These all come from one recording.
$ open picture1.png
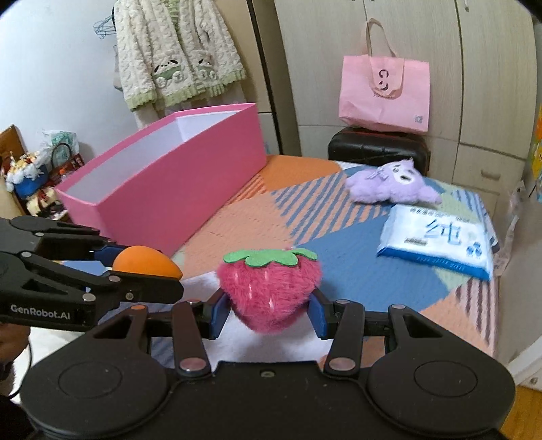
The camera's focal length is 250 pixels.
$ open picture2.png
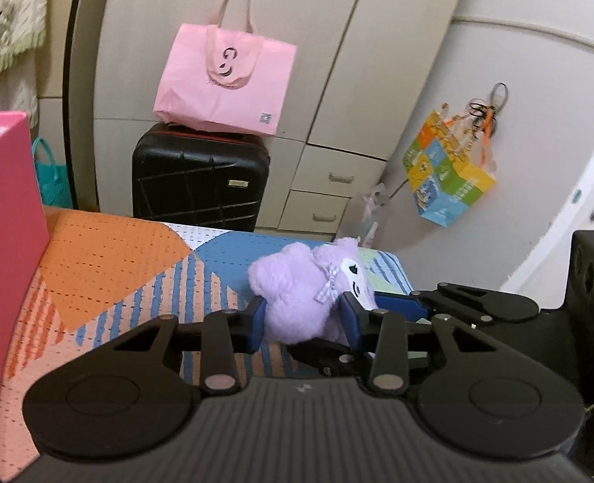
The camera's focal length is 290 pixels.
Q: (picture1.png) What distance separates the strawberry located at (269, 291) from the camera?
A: Around 0.117 m
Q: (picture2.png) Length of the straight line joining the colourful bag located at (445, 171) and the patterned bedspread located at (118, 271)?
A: Around 0.672 m
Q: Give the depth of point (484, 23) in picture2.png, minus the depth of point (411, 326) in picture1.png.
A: 0.469 m
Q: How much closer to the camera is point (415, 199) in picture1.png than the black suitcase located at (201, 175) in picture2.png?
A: 0.387 m
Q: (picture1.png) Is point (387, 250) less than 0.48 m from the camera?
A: Yep
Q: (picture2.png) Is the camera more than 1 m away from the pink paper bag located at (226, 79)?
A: Nope
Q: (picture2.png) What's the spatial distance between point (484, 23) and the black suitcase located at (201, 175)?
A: Around 0.971 m
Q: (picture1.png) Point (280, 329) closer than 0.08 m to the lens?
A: Nope
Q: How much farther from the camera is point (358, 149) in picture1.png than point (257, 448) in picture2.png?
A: 0.713 m
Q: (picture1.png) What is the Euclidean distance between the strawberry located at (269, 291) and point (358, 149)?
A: Around 0.769 m
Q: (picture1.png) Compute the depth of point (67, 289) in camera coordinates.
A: Around 0.095 m
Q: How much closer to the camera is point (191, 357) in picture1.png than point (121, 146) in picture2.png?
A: 0.674 m
